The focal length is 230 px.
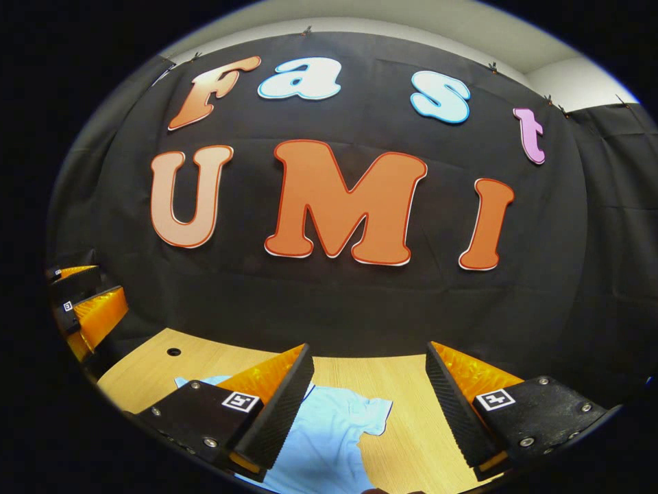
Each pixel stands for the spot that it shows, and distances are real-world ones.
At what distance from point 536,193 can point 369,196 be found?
0.577m

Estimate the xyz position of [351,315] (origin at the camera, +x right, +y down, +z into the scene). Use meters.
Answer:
(0.057, 0.210, 0.563)

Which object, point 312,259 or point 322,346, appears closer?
point 312,259

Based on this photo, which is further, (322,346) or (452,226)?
(322,346)

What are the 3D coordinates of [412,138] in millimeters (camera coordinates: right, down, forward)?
(191, -302, 447)

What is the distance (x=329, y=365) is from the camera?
1.838 feet

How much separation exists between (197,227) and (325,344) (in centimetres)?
51.6

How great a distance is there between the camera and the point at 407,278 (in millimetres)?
527

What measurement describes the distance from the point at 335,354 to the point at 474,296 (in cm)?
47.5

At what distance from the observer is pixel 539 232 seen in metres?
0.481

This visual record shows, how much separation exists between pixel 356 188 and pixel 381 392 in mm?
567

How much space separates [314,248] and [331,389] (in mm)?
398

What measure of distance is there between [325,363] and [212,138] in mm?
777

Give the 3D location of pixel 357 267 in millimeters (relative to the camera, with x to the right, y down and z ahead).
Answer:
(68, 57, 521)

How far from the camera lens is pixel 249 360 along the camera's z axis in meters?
0.541

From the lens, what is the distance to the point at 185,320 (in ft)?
1.897

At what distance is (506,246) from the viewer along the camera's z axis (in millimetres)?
497

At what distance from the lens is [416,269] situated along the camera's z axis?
20.45 inches

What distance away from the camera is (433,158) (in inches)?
17.92

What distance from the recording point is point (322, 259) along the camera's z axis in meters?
0.517

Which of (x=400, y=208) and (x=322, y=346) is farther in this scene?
(x=322, y=346)
